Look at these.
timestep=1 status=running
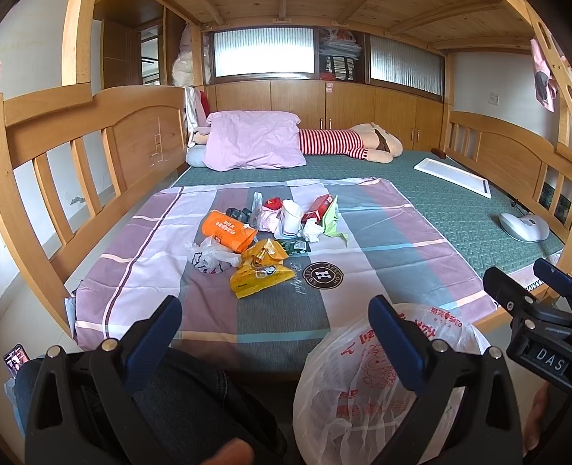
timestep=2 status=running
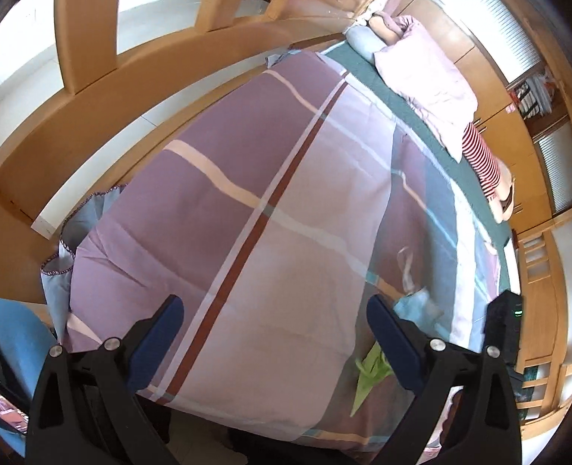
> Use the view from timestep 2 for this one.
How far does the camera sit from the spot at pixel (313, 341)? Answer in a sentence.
Along the camera's viewing axis, the spot at pixel (313, 341) is 20.5 cm out.
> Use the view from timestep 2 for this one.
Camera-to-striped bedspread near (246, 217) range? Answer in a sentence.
From where the picture was taken, the striped bedspread near (246, 217) is about 21.1 cm away.
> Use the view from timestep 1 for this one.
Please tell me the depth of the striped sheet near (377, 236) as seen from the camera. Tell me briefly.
The depth of the striped sheet near (377, 236) is 57.5 cm.
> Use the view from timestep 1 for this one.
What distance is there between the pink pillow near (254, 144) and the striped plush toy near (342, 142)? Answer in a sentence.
From the pink pillow near (254, 144) to the striped plush toy near (342, 142) it is 52.7 cm.
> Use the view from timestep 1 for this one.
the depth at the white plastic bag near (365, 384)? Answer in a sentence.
The picture puts the white plastic bag near (365, 384) at a depth of 35.0 cm.
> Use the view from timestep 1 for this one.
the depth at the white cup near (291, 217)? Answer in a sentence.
From the lens, the white cup near (291, 217) is about 51.4 cm away.
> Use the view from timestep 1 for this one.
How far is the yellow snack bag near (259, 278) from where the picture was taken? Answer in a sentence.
The range from the camera to the yellow snack bag near (259, 278) is 38.2 cm.
